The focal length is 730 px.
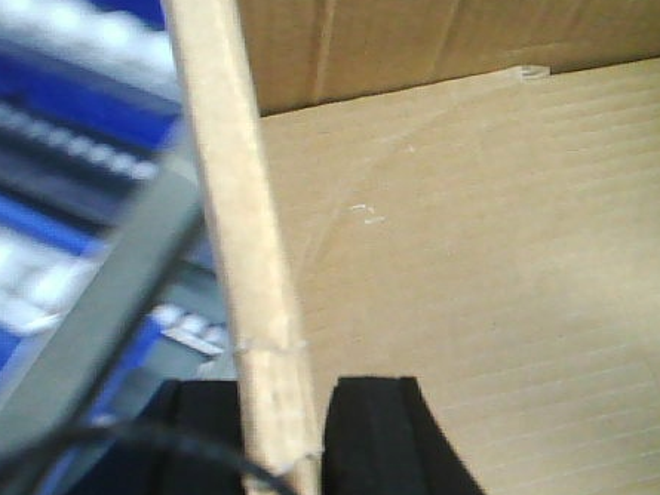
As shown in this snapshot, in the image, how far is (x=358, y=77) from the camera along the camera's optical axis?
317 millimetres

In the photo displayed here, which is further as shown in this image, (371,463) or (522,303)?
(522,303)

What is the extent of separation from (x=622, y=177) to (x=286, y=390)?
0.919 ft

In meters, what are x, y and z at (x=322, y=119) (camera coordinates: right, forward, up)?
(-0.003, 0.326, 0.057)

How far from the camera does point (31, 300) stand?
380 millimetres

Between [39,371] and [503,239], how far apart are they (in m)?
0.23

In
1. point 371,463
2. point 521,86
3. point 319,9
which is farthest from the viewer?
point 521,86

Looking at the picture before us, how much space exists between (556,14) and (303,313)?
0.16m

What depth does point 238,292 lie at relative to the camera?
9.2 centimetres

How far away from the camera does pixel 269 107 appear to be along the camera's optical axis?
12.61 inches

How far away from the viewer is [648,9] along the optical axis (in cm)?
31.9

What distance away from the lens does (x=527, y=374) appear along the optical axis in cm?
29.6

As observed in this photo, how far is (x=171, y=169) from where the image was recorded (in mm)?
421

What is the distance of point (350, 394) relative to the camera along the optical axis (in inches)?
3.90

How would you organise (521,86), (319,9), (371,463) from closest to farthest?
(371,463) < (319,9) < (521,86)

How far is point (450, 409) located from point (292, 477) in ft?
0.69

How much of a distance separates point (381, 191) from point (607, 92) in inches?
4.67

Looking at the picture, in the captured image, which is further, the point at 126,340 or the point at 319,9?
the point at 126,340

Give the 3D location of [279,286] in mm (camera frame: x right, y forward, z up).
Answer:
(-7, 96, -5)

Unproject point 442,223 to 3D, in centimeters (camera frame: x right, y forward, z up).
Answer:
(4.8, 31.5, 1.0)

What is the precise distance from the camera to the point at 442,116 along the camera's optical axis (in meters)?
0.33

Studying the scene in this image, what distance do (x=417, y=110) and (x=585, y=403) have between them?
140 millimetres

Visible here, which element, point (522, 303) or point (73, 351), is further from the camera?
point (73, 351)
